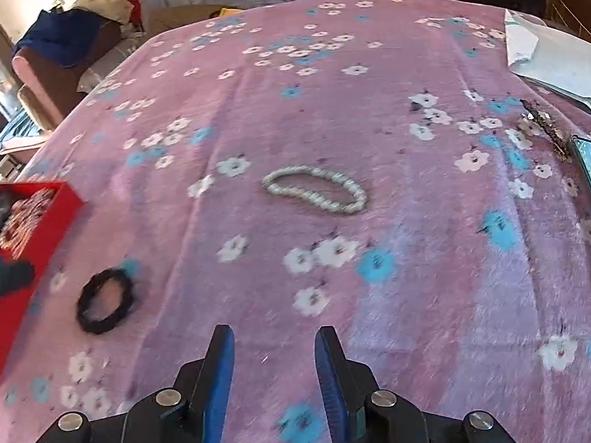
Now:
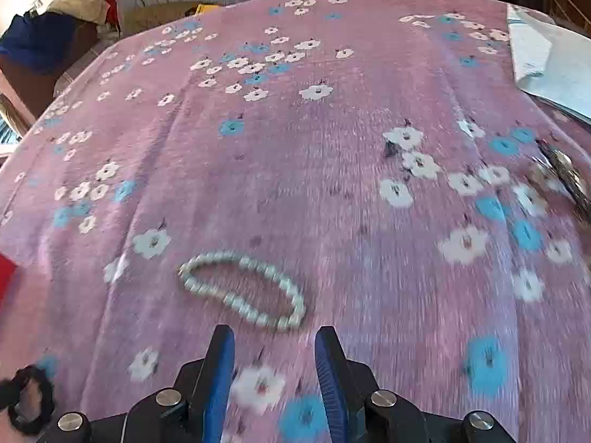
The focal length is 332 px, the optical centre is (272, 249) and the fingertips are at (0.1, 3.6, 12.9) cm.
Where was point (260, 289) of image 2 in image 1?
[330, 188]
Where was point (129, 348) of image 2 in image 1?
[219, 238]
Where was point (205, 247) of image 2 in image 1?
[283, 164]
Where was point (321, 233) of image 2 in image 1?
[371, 154]
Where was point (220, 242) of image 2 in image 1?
[296, 160]
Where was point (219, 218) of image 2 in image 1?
[291, 146]
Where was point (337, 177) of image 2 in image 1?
[378, 122]
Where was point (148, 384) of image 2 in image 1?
[236, 263]
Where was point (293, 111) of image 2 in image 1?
[339, 81]
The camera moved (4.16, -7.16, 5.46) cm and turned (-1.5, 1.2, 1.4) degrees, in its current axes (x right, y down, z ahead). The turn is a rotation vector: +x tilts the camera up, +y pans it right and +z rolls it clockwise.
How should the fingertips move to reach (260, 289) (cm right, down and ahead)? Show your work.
Same point in image 1: (330, 188)
Lens distortion: small
Corrected for the turn = (330, 188) rotated by (1.5, -1.2, -1.4) degrees = (322, 178)
Disparity in y = 178 − 289 = -111 px
Pixels from centre = 178 − 249 = -71 px
Depth = (focal length × move down − pixels from centre × move ahead) / disparity = (332 × (-7.16) − (-71) × 5.46) / (-111) = (-2377.12 − (-387.66)) / (-111) = -1989.46 / (-111) = 17.9 cm
Right of the camera = (x − centre x) × depth / focal length = (260 − 272) × 17.9 / 332 = -0.6 cm
Down from the camera = (y − centre y) × depth / focal length = (289 − 249) × 17.9 / 332 = 2.2 cm
From the fingertips = (right, down, depth) − fingertips = (-0.6, 2.2, 17.9) − (0.1, 3.6, 12.9) = (-0.7, -1.4, 5.0) cm
Between the fingers? no
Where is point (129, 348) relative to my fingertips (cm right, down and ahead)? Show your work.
Same point in image 1: (219, 238)
Lens distortion: too large to triangulate
Depth ≈ 17.6 cm
Right of the camera ≈ -8.4 cm
Down from the camera ≈ 5.9 cm
From the fingertips = (right, down, depth) − fingertips = (-8.4, 5.9, 17.6) − (0.1, 3.6, 12.9) = (-8.5, 2.3, 4.7) cm
Between the fingers? no
